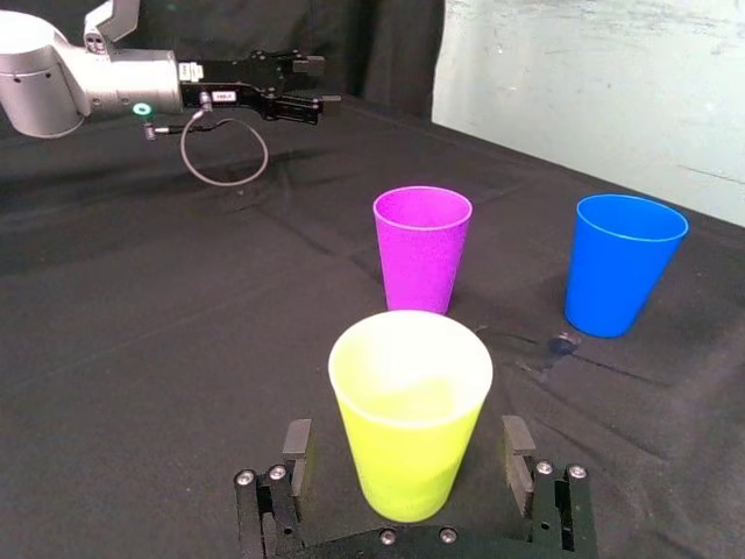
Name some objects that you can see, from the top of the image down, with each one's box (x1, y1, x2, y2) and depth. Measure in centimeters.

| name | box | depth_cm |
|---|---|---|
| purple cup | [374, 185, 473, 314] | 26.9 |
| blue cup | [565, 194, 689, 338] | 26.3 |
| yellow cup | [329, 311, 492, 523] | 21.6 |

